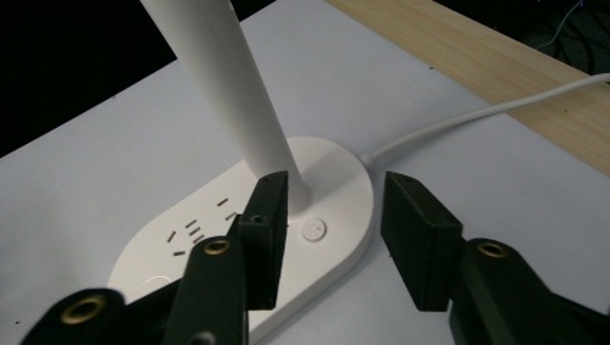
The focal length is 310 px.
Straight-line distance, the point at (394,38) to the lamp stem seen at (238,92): 0.281 m.
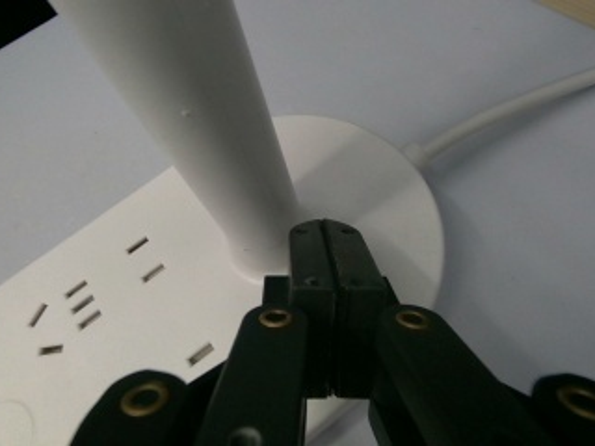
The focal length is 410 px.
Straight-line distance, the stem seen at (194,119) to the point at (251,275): 0.063 m.
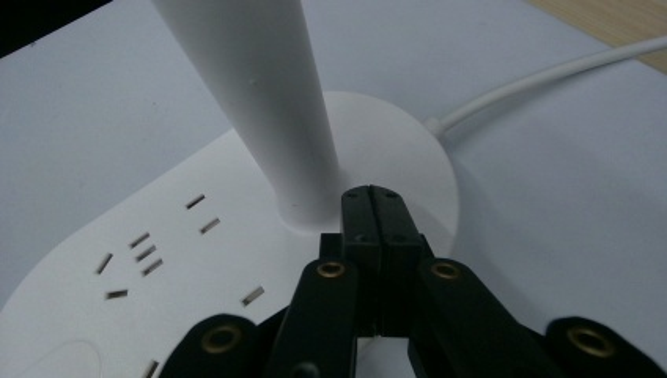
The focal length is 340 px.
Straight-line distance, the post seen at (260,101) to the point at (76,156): 0.182 m.
